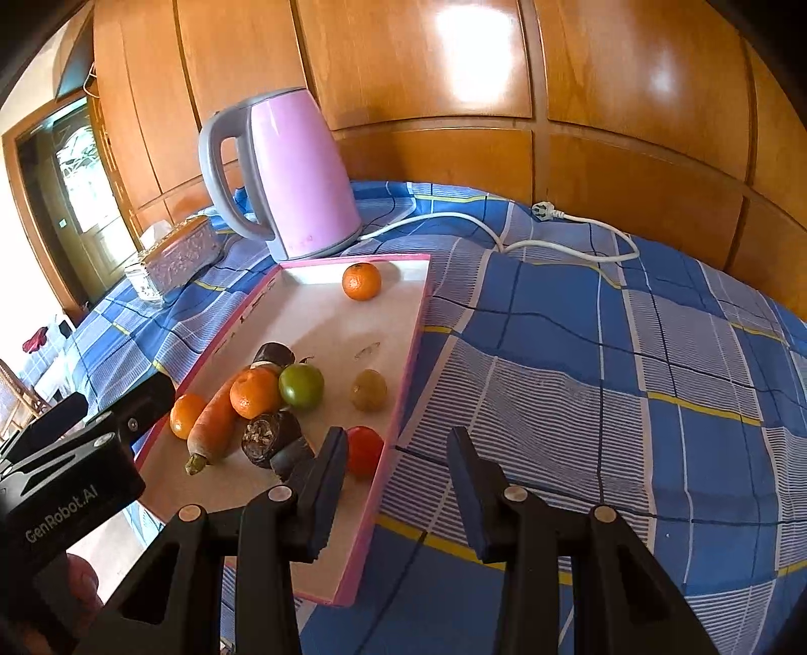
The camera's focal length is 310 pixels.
> From the camera's viewpoint, should the orange located at (359, 278) be moved right or left to close the sideways gap to the carrot? Format: JSON
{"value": "left"}
> If a ripple spread out evenly in all directions from the camera, which object would it pass first, the carrot or the pink kettle? Format: JSON
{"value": "the carrot"}
> If your eyes travel up the frame, which of the pink kettle or the orange located at (359, 278) is the final one they meet? Format: JSON
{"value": "the pink kettle"}
> If this image were projected onto a thin screen and watched from in front of the screen, would the red tomato located at (365, 444) appear to the right or left of the carrot? Format: JSON
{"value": "right"}
> With y pointing up, when moving the mouse from the pink kettle to the red tomato located at (365, 444), is the vertical offset negative or positive? Format: JSON
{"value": "negative"}
